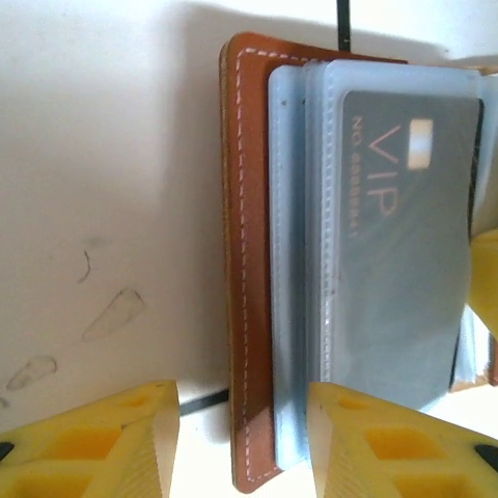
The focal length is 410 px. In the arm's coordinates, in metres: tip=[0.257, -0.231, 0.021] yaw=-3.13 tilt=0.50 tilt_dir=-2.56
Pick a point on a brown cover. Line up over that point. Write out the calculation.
Brown cover: at (251, 56)
Where the gripper would land: (242, 400)
Gap right in the image ≈ 0.001 m
Gap up in the image ≈ 0.073 m
Image right, in the arm's axes = (cos(yaw), sin(yaw)) = (cos(-3.13), sin(-3.13)) = (-1.000, -0.012)
Image up, in the arm's axes = (-sin(yaw), cos(yaw)) = (0.012, -1.000)
Move = gap right × image right + gap up × image up = 0.001 × (-1.000, -0.012) + 0.073 × (0.012, -1.000) = (0.000, -0.073) m
New position = tip + move = (0.257, -0.231) + (0.000, -0.073) = (0.257, -0.304) m
Length of the move = √(0.000² + (-0.073)²) = 0.073 m
Lined up to begin with (within 0.02 m)? 0.073 ≥ 0.02, so no
